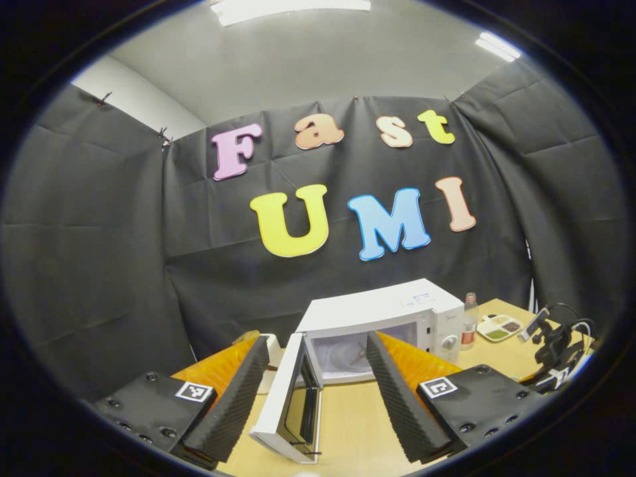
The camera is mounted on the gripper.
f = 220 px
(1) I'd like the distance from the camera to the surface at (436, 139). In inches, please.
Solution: 40.6
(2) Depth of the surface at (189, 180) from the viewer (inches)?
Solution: 38.0
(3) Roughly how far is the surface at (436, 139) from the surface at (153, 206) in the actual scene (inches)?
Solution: 64.6
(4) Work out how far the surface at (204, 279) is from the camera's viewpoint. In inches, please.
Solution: 33.7
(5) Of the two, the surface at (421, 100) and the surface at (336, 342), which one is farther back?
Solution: surface at (421, 100)
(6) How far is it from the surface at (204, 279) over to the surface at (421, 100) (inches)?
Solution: 74.3
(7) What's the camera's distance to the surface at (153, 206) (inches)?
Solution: 31.5
